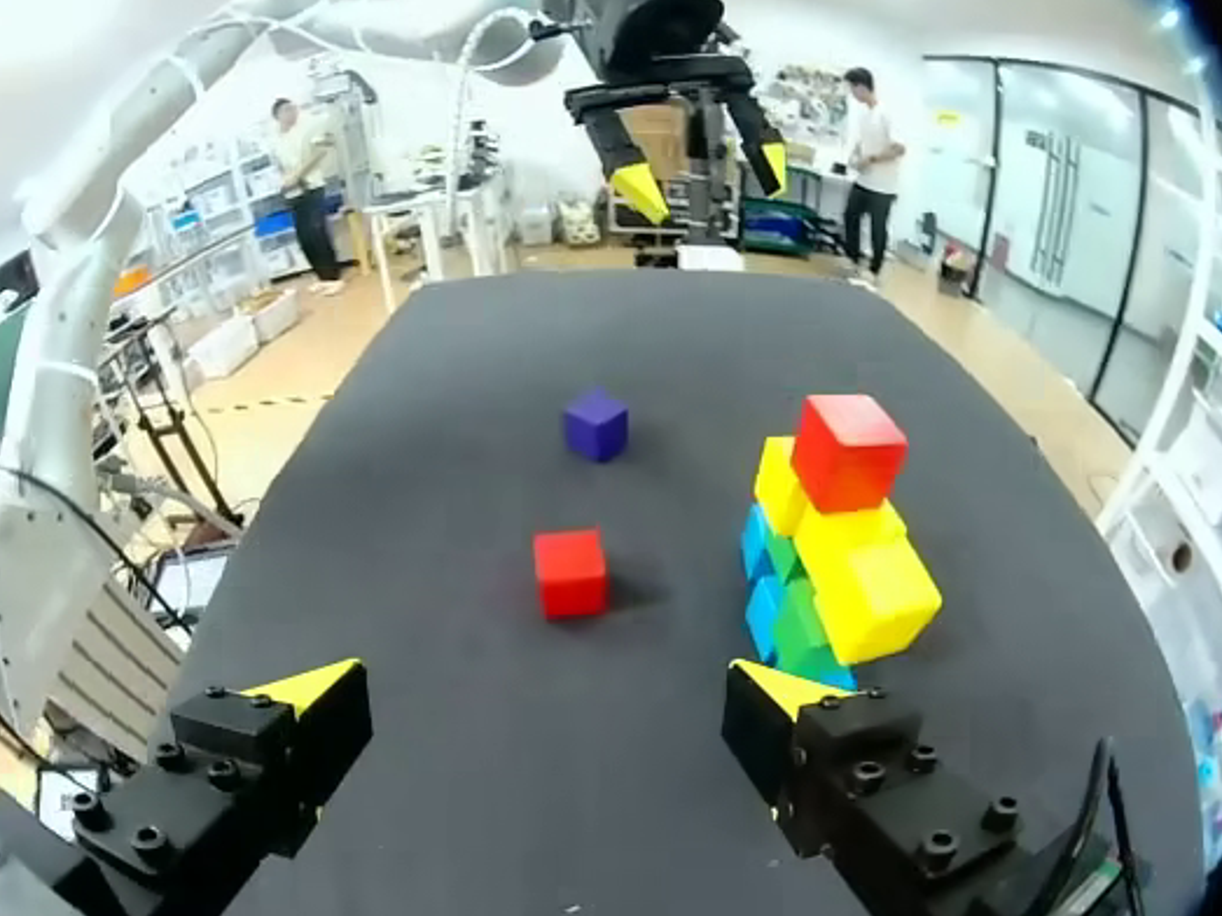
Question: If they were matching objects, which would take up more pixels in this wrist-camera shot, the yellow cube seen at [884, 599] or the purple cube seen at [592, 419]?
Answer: the yellow cube

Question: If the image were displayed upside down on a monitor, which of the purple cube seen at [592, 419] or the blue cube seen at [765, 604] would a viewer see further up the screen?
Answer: the blue cube

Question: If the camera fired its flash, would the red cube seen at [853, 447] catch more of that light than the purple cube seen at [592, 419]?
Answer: yes

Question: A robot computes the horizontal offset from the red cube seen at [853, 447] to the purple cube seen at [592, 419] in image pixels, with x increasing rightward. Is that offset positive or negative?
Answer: negative

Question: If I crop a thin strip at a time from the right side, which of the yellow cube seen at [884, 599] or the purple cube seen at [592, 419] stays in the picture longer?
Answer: the purple cube

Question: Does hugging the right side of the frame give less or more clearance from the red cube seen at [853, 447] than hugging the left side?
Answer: less

